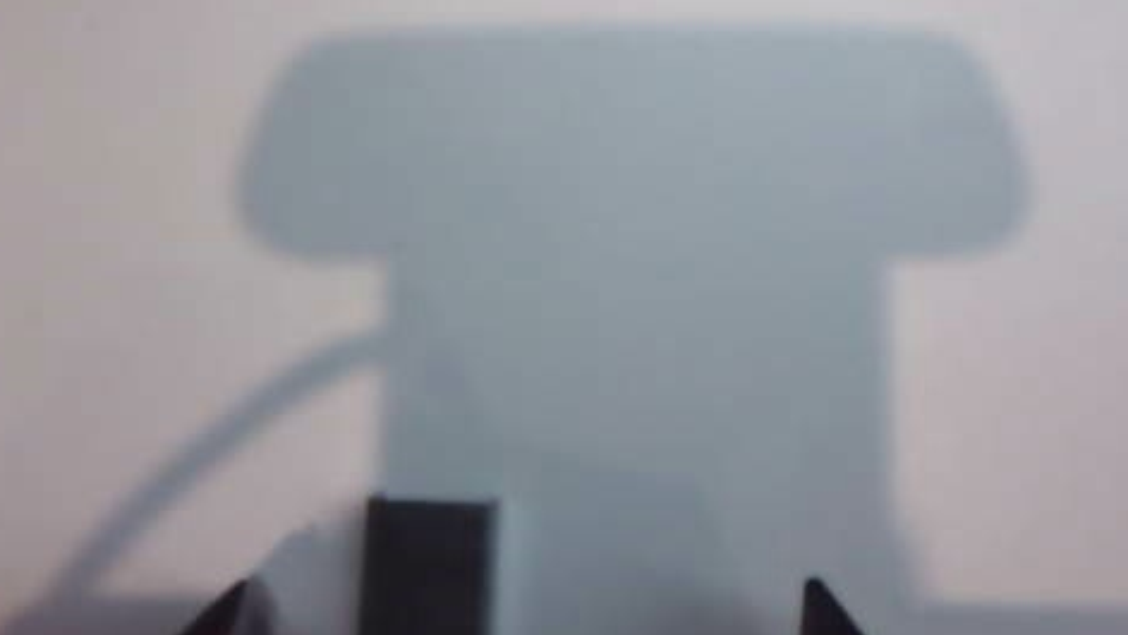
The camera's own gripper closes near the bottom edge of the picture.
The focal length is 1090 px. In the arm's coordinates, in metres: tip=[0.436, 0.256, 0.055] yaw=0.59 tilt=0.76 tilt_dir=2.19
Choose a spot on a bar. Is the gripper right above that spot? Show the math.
Bar: pixel (425, 629)
Spot straight below the gripper: (545, 584)
Offset right in the image ~ -0.011 m
Offset up in the image ~ -0.004 m
Image right, in the arm's axes = (cos(yaw), sin(yaw)) = (cos(0.59), sin(0.59)) = (0.831, 0.556)
Image up, in the arm's axes = (-sin(yaw), cos(yaw)) = (-0.556, 0.831)
Move = offset right * image right + offset up * image up = -0.011 * (0.831, 0.556) + (-0.004) * (-0.556, 0.831) = (-0.007, -0.009) m
New position = tip + move = (0.436, 0.256) + (-0.007, -0.009) = (0.429, 0.247) m
Length of the move = sqrt((-0.007)**2 + (-0.009)**2) = 0.011 m
Lined up (within 0.02 m)? 0.011 < 0.02, so yes
